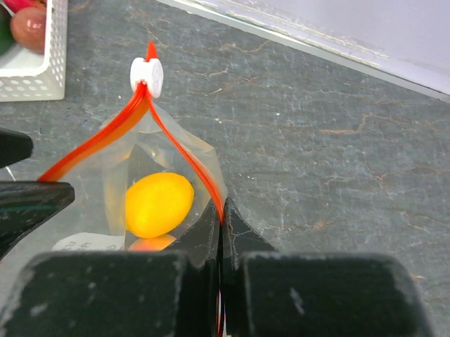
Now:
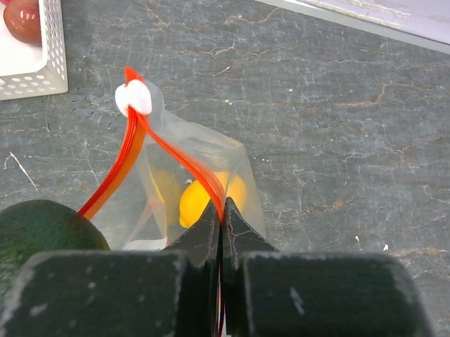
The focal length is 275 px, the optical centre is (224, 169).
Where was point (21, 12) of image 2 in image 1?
[28, 21]
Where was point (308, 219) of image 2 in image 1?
[289, 237]
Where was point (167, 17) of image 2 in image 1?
[166, 40]
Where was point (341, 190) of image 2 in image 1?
[322, 211]
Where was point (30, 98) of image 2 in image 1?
[26, 102]
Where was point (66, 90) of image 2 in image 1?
[62, 97]
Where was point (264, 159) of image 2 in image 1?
[249, 177]
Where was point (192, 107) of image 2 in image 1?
[183, 122]
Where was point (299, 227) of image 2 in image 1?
[281, 245]
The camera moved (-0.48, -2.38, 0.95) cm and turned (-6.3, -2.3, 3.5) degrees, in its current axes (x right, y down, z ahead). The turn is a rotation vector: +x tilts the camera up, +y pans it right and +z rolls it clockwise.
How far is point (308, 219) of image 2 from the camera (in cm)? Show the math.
Same point in image 1: (289, 237)
Lens distortion: small
Corrected for the turn = (289, 237) rotated by (6.3, 2.3, -3.5) degrees = (302, 202)
Shift in y = 202 - 219 = -17 px
Pixels from centre = 202 - 169 = 33 px
Depth = (focal length * move down - pixels from centre * move ahead) / shift = (275 * (-2.38) - 33 * 0.95) / (-17) = (-654.5 - 31.35) / (-17) = -685.85 / (-17) = 40.3 cm
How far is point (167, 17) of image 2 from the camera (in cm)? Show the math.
Same point in image 1: (166, 40)
Lens distortion: small
Corrected for the turn = (166, 40) rotated by (6.3, 2.3, -3.5) degrees = (165, 6)
Shift in y = 6 - 17 = -11 px
Pixels from centre = 6 - 169 = -163 px
Depth = (focal length * move down - pixels from centre * move ahead) / shift = (275 * (-2.38) - (-163) * 0.95) / (-11) = (-654.5 - (-154.85)) / (-11) = -499.65 / (-11) = 45.4 cm
